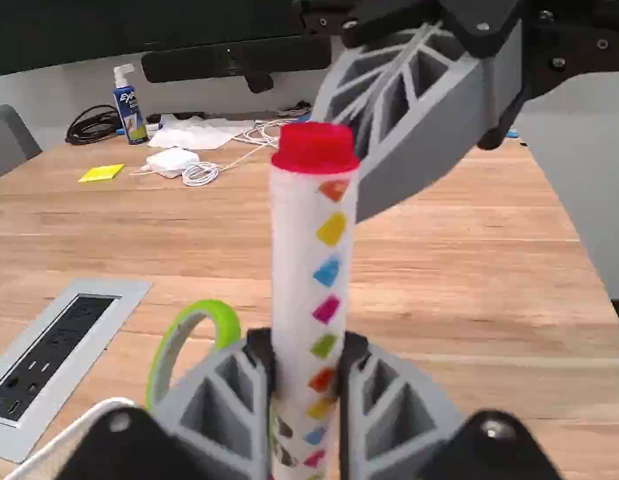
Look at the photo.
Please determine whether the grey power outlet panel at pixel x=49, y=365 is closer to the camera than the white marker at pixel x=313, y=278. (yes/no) no
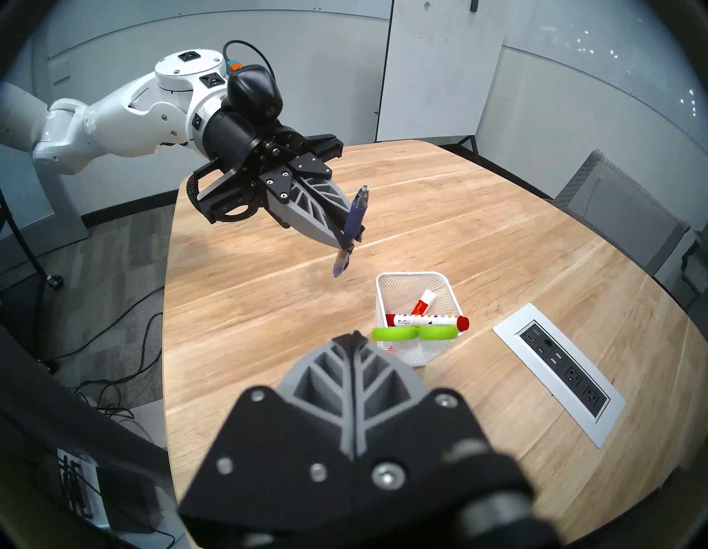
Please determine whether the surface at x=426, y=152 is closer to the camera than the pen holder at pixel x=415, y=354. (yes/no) no
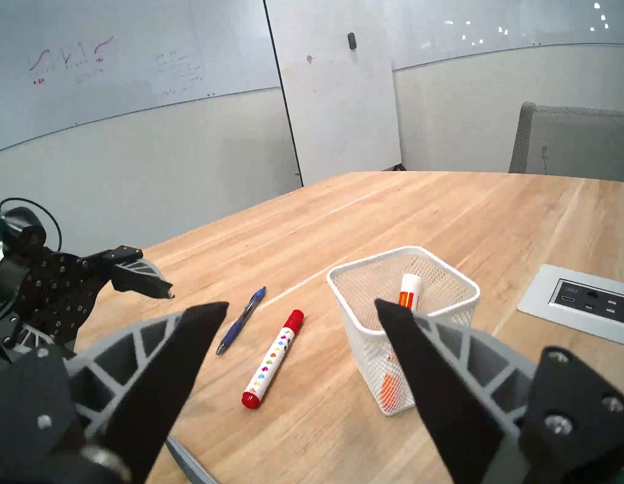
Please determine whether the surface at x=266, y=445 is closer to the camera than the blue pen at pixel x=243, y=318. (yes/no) yes
